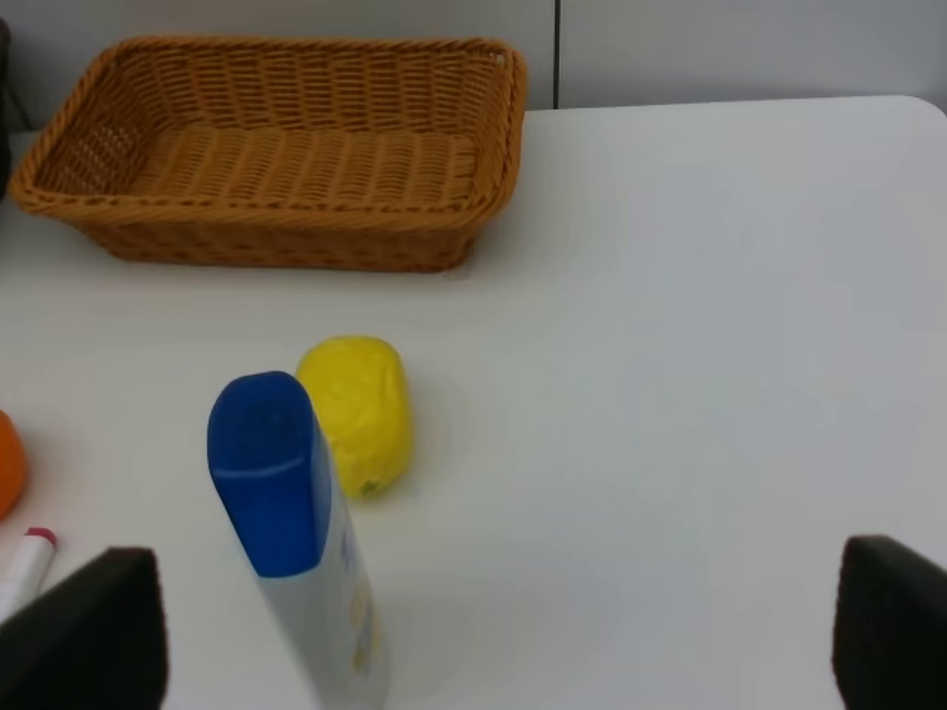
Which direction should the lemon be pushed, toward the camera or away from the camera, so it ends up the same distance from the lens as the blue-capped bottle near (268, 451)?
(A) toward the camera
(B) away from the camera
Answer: A
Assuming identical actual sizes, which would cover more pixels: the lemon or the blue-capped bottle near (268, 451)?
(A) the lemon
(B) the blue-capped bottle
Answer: B
